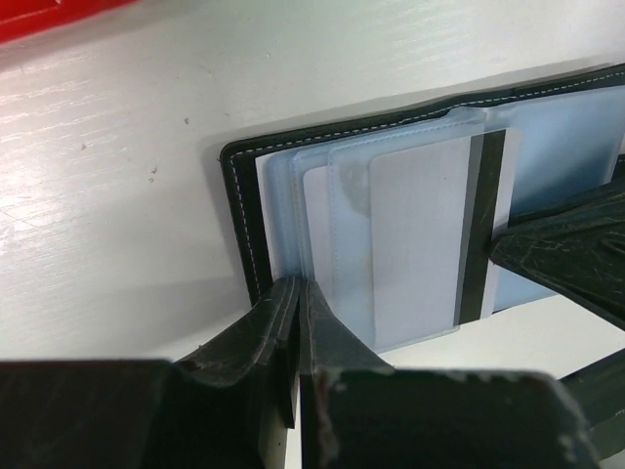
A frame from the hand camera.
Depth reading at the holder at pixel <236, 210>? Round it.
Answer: About 13 cm
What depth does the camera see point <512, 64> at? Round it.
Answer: About 15 cm
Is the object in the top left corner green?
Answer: No, it's red.
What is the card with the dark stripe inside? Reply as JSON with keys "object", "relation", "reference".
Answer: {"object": "card with dark stripe", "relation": "in", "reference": "clear plastic sleeve"}
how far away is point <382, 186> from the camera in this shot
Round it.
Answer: About 14 cm
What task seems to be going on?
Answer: handling cards in a wallet
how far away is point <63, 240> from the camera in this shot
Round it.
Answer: About 12 cm
